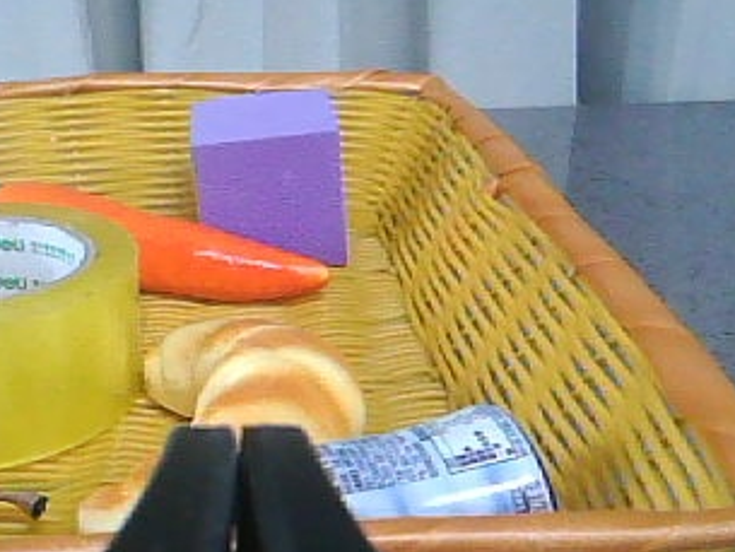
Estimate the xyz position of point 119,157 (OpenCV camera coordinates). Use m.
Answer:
(-0.114, -0.054, 0.537)

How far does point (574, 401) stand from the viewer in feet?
1.040

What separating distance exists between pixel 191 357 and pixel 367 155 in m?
0.208

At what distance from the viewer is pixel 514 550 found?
0.209 m

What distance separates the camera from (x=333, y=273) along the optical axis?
0.479m

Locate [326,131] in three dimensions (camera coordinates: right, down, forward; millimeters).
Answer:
(-16, -57, 462)

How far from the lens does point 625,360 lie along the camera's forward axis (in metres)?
0.301

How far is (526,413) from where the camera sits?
33.6cm

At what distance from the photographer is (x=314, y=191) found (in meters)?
0.470

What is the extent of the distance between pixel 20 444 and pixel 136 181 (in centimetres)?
21.7

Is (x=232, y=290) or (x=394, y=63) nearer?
(x=232, y=290)

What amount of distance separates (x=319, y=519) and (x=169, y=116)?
0.463 m

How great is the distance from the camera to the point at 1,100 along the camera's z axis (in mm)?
524

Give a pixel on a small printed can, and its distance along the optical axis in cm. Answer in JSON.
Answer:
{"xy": [434, 464], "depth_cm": 26.7}

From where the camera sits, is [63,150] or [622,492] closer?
[622,492]

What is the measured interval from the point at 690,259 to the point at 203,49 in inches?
13.18

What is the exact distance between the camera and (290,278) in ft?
1.474

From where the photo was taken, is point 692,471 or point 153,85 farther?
point 153,85
